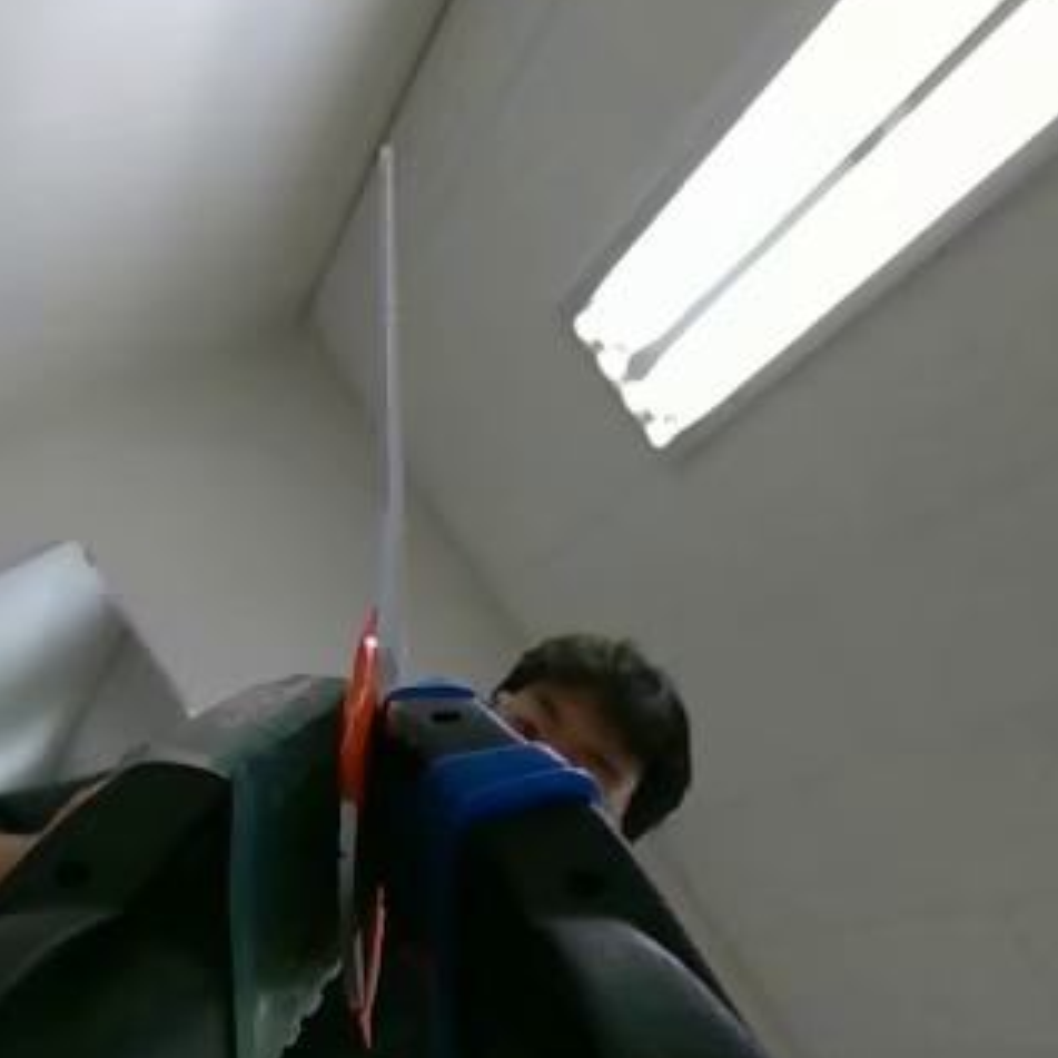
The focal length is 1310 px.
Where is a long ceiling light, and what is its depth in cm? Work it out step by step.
Location: (896, 115)
Opposite edges: (838, 7), (990, 180)
Apparent span = √((990 − 838)² + (180 − 7)²) = 230 px
True span ≈ 25.5 cm
Depth = focal length × true span ÷ apparent span = 1310 × 25.5 ÷ 230 = 145.2 cm
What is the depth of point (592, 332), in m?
2.013
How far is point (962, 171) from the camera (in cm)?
141.3
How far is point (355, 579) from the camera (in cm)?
261.7
